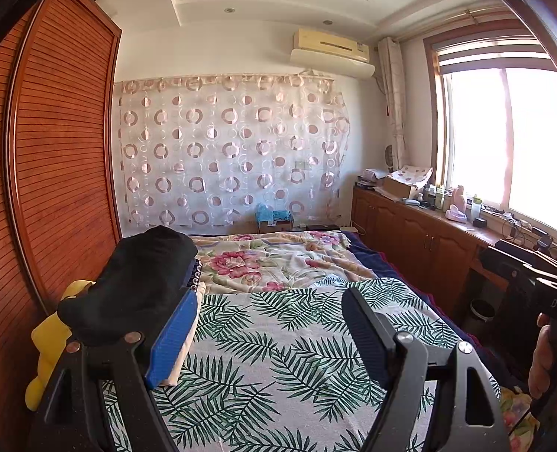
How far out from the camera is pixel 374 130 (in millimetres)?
2164

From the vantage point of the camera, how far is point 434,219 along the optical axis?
132.2 cm

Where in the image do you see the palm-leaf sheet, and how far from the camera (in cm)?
(275, 359), 32.4 cm

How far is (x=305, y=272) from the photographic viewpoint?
1.054 meters

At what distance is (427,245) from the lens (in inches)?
54.73

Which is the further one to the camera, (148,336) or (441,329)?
(441,329)

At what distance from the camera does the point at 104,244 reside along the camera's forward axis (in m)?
0.908

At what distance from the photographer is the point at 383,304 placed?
0.456m

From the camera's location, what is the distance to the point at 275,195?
85.39 inches

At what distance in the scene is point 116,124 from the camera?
5.157 feet

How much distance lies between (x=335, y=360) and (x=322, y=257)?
936 millimetres

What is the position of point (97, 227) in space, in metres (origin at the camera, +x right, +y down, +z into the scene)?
(-0.860, -0.003, 0.850)

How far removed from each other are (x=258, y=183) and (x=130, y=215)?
4.242 ft

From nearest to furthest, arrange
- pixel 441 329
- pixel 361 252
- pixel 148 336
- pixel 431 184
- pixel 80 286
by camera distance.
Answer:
pixel 148 336, pixel 441 329, pixel 80 286, pixel 361 252, pixel 431 184

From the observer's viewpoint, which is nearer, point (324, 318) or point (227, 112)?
point (324, 318)

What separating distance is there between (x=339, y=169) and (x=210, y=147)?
4.112 feet

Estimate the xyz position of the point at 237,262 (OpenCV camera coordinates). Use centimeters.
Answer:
(-20.3, 18.2, 112.7)

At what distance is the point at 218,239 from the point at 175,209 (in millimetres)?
886
